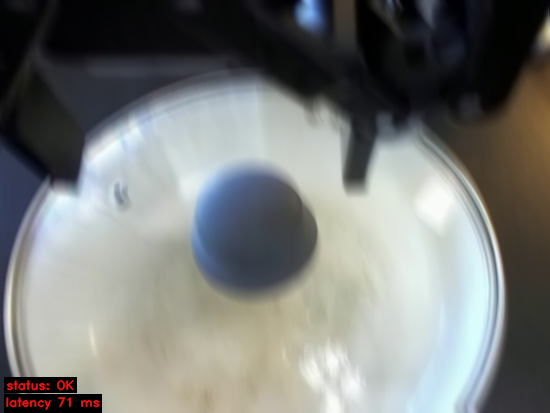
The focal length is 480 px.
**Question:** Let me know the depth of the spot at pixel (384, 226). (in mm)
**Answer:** I'd estimate 352 millimeters.

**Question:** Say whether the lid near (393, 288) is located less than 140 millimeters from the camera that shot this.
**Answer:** no

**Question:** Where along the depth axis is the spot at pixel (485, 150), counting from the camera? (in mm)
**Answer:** 387 millimeters or so.

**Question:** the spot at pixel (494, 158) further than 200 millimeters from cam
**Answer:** yes

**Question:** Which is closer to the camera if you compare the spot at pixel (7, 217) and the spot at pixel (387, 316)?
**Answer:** The closer one is the spot at pixel (387, 316).

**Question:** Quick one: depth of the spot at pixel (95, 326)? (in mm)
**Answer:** Maybe 294 millimeters.

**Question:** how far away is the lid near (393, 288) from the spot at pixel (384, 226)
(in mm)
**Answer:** Around 50 millimeters.

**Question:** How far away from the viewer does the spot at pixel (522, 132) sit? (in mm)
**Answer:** The camera is 395 millimeters from the spot at pixel (522, 132).

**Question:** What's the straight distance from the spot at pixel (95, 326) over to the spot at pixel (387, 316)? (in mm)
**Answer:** Close to 185 millimeters.

